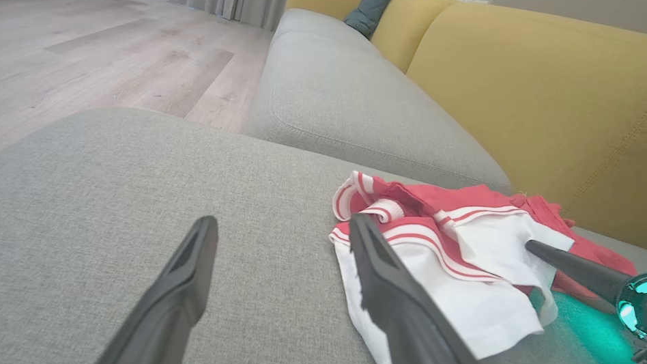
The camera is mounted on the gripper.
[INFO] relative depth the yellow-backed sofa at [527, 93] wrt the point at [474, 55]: -10.5 in
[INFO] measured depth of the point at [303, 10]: 97.8 in
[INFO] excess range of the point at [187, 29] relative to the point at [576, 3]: 46.8 in
